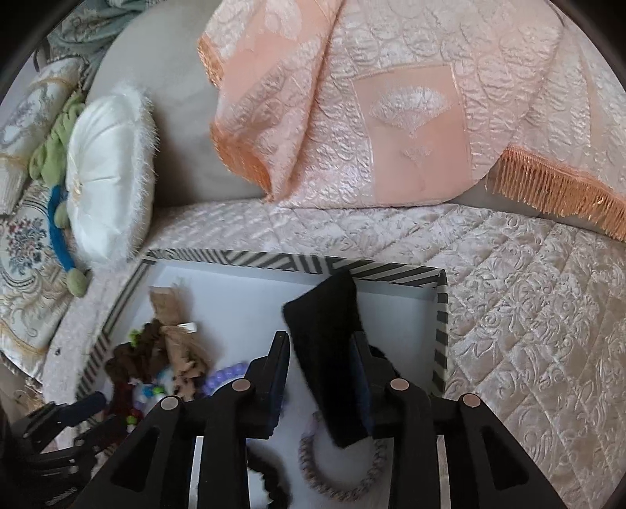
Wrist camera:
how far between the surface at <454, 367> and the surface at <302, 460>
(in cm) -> approx. 11.5 centimeters
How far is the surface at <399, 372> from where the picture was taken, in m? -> approx. 0.139 meters
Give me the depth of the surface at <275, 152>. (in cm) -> approx. 24.7 centimeters
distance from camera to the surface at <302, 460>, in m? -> approx. 0.118 meters
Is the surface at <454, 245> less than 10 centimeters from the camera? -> nope
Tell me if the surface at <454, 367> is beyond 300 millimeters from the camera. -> nope
